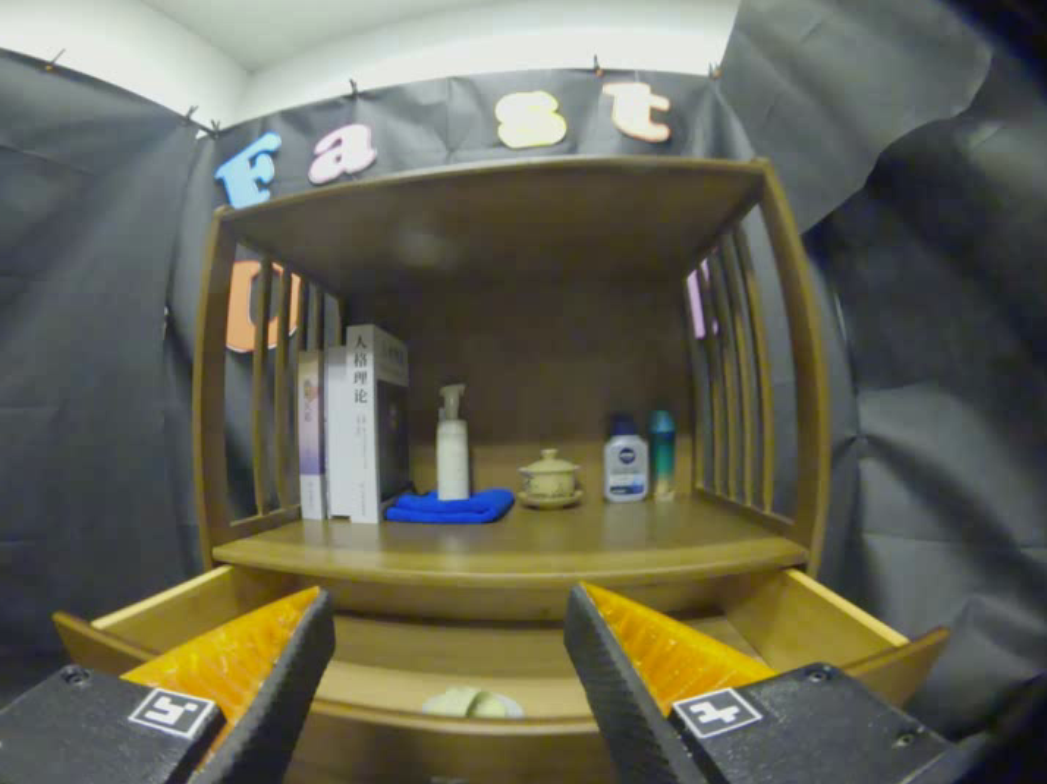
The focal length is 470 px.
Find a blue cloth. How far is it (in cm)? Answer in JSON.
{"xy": [417, 506], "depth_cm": 55.8}
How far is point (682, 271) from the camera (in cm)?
59.7
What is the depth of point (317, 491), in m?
0.554
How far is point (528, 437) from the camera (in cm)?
67.3
